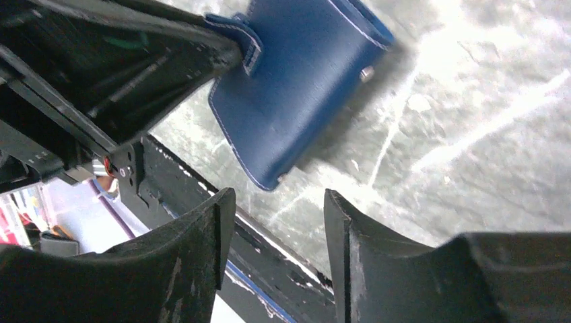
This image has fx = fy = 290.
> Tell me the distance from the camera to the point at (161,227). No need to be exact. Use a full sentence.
The camera's distance to the point at (161,227) comes out to 95 mm.
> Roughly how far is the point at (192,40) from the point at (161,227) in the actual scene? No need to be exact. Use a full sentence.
The estimated distance from the point at (161,227) to the point at (192,40) is 89 mm.
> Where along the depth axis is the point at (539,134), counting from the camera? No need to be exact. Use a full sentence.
From where the picture was taken, the point at (539,134) is about 111 mm away.
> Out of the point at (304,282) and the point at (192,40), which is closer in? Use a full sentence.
Of the point at (192,40) and the point at (304,282), the one nearer the lens is the point at (192,40).
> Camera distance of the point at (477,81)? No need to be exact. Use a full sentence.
In this image, the depth of the point at (477,81) is roughly 117 mm.
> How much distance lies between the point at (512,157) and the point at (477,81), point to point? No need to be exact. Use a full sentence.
As the crow flies, the point at (512,157) to the point at (477,81) is 34 mm.
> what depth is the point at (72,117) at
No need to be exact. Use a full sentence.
In this image, the depth of the point at (72,117) is roughly 121 mm.
